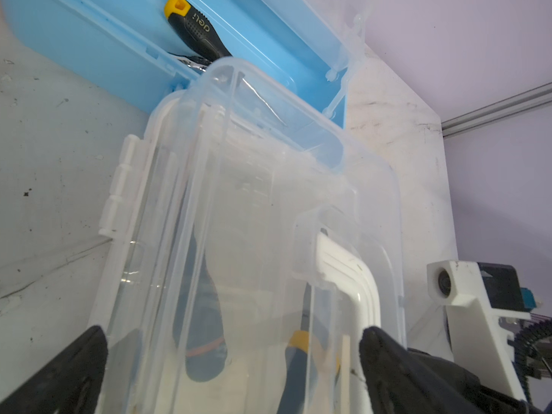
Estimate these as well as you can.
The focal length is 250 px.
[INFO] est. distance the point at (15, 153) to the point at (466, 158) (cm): 83.8
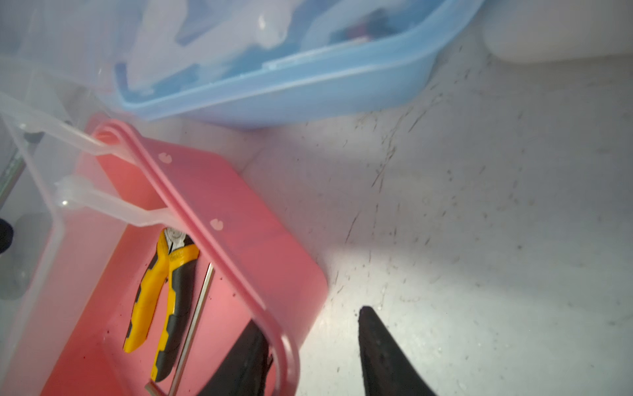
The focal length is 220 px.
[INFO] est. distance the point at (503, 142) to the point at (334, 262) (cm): 11.2
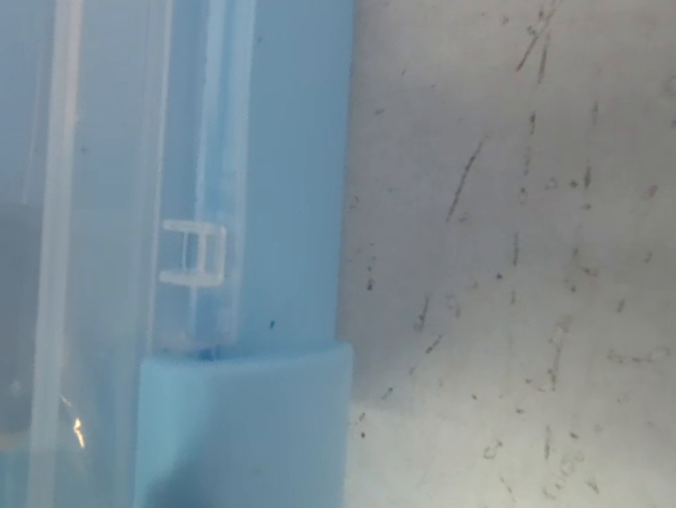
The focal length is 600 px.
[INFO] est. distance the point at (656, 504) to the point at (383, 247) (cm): 7.7
